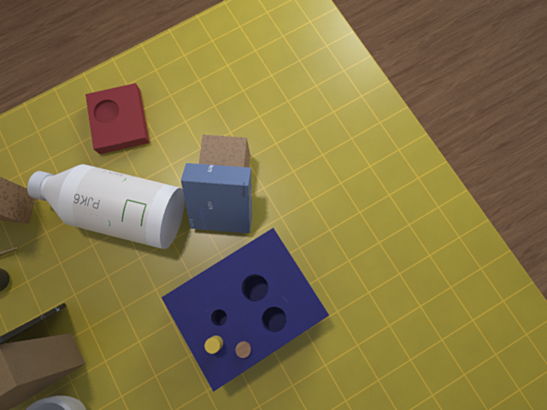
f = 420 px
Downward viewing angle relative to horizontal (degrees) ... 77°
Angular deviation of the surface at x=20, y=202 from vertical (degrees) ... 0°
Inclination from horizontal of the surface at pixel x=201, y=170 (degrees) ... 28°
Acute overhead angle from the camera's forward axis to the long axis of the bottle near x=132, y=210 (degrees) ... 71°
